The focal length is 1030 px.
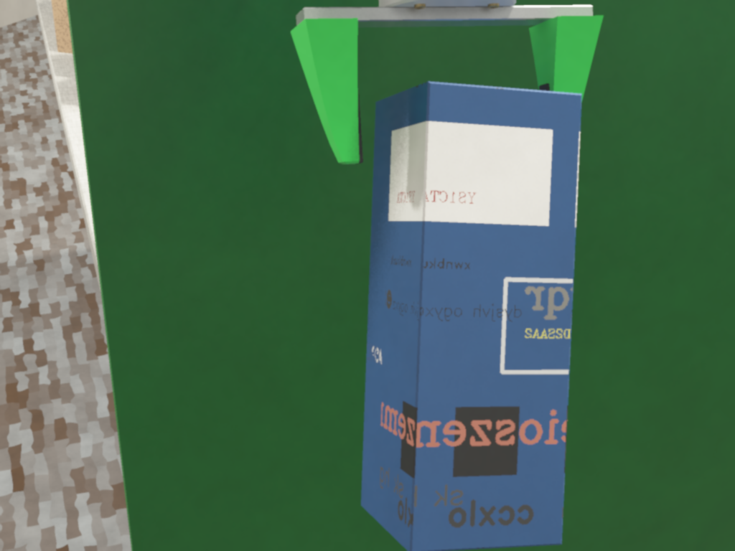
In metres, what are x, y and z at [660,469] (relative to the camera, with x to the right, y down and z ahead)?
(0.254, 0.169, 0.896)

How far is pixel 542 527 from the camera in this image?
0.440 meters

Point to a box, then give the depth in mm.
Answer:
(470, 315), 427 mm

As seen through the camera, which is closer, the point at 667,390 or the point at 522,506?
the point at 522,506

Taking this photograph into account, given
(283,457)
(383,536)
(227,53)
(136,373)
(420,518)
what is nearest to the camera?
(420,518)

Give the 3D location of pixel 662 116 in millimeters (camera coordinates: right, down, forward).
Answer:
(206, -111, 723)

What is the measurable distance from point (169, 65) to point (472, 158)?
0.798 ft

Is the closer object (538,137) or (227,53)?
(538,137)

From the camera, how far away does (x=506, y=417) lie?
1.421ft

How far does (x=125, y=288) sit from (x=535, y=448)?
31.6 cm

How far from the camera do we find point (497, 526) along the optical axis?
0.435 m

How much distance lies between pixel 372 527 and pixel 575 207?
1.477ft

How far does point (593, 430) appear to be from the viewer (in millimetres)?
846

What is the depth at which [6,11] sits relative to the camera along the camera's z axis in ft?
15.338

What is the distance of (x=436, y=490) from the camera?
1.398 feet

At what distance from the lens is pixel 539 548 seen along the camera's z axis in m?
0.892

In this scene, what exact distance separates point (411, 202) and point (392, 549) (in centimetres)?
47.4

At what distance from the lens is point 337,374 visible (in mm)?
735
